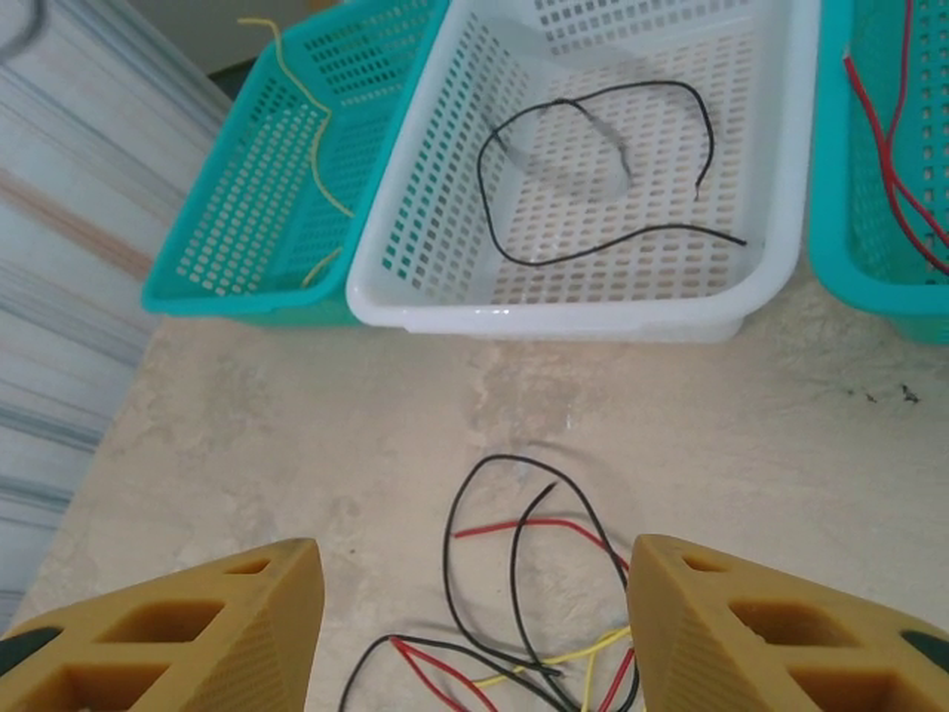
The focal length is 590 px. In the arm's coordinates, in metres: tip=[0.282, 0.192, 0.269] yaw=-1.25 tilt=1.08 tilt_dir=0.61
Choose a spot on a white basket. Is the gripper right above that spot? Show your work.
White basket: pixel (430, 273)
Going straight down, the gripper lands at: (729, 657)
Gap right in the picture ≈ -0.143 m
Gap up in the picture ≈ 0.250 m
Picture right, in the arm's axes = (cos(yaw), sin(yaw)) = (cos(-1.25), sin(-1.25)) = (0.315, -0.949)
Picture up, in the arm's axes = (-sin(yaw), cos(yaw)) = (0.949, 0.315)
Move = gap right · picture right + gap up · picture up = -0.143 · (0.315, -0.949) + 0.250 · (0.949, 0.315) = (0.192, 0.214) m
Target = tip + move = (0.282, 0.192) + (0.192, 0.214) = (0.474, 0.406) m
Length of the move = √(0.192² + 0.214²) = 0.288 m
Lined up (within 0.02 m)? 0.288 ≥ 0.02, so no
